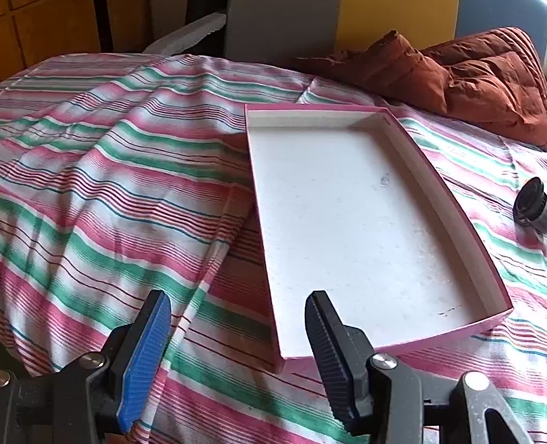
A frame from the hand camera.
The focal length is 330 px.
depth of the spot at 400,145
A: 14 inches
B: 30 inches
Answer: A
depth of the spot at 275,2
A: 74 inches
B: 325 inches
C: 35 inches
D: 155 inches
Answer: C
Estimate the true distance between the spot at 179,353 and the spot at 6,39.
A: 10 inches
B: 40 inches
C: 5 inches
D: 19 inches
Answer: B
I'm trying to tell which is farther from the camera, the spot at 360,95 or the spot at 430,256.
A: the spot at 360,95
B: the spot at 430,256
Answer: A
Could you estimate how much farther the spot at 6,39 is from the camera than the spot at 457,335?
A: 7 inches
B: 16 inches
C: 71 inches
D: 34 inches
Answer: B
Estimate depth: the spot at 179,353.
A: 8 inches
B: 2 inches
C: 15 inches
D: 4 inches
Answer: A
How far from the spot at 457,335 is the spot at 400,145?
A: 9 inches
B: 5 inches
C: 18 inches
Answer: A
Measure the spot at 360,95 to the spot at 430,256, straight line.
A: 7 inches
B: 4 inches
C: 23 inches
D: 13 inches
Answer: D
